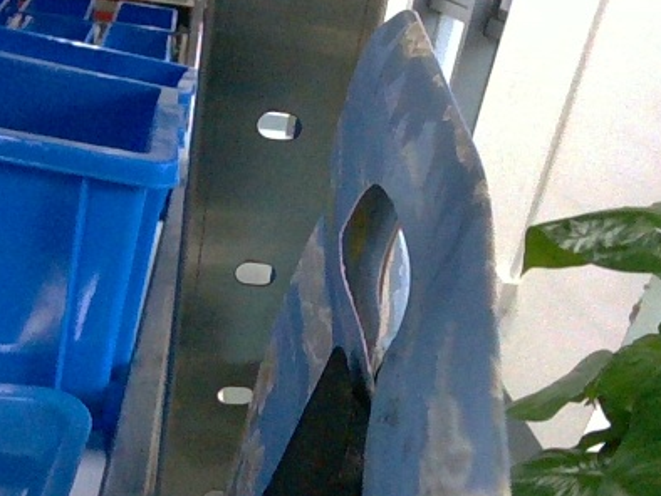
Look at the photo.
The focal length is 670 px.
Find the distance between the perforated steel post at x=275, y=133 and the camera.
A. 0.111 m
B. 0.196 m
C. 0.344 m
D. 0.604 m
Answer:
B. 0.196 m
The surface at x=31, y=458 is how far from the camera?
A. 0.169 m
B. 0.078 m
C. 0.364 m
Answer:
C. 0.364 m
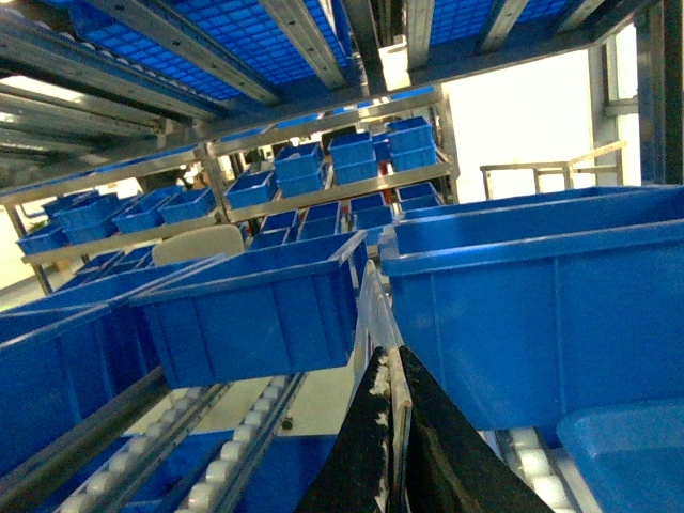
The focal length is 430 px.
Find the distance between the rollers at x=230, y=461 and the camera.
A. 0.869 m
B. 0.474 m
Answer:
B. 0.474 m
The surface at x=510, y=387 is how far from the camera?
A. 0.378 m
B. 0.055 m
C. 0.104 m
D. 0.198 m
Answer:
A. 0.378 m
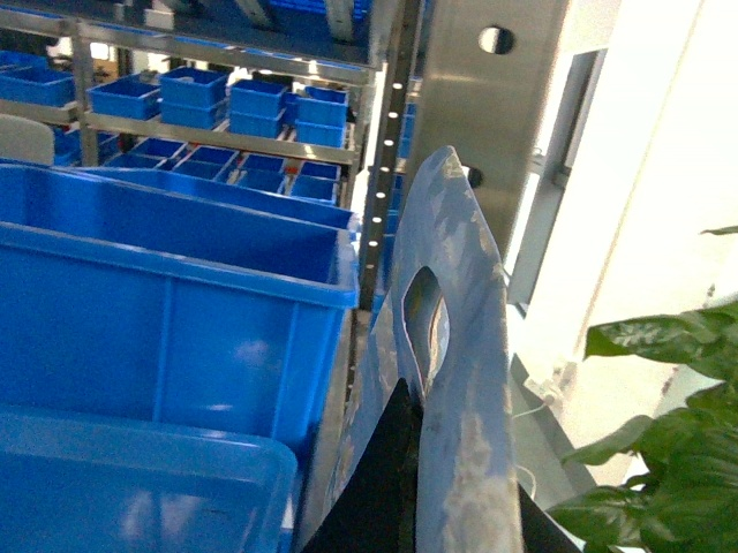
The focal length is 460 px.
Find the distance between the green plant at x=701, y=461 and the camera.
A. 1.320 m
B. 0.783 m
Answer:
B. 0.783 m
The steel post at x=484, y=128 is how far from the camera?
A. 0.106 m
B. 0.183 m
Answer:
B. 0.183 m
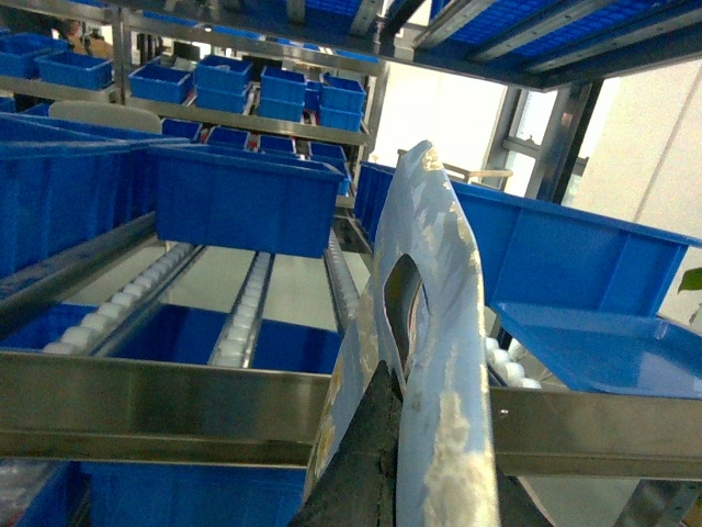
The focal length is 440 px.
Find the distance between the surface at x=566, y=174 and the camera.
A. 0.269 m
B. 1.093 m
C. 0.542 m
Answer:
B. 1.093 m
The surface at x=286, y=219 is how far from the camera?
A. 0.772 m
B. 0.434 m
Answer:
A. 0.772 m
